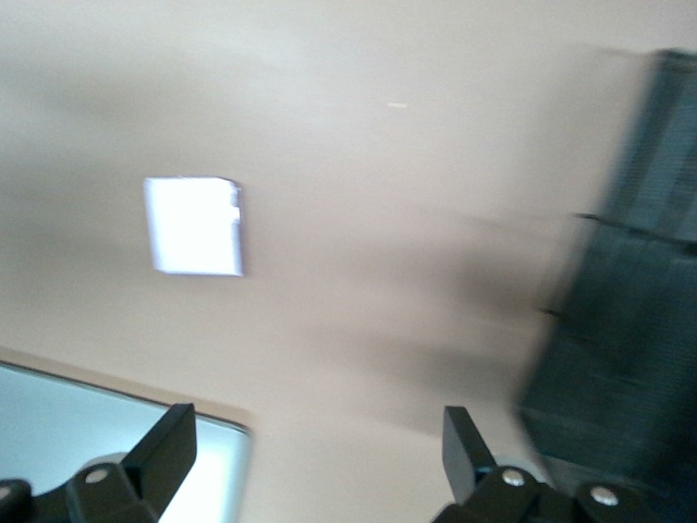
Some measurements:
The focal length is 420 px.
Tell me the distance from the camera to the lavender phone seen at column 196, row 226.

Depth: 15.2 inches.

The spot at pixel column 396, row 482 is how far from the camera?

Approximately 17.0 inches.

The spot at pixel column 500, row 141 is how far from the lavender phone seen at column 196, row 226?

Around 10.9 inches, point to point.

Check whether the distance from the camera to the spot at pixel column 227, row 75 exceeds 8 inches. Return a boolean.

True

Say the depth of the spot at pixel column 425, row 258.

Somewhere near 14.8 inches.

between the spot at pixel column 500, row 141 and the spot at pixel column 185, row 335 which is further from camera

That's the spot at pixel column 185, row 335.

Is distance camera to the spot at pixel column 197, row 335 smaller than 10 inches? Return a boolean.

False

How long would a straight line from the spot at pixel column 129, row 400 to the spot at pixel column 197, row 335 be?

I get 4.3 inches.

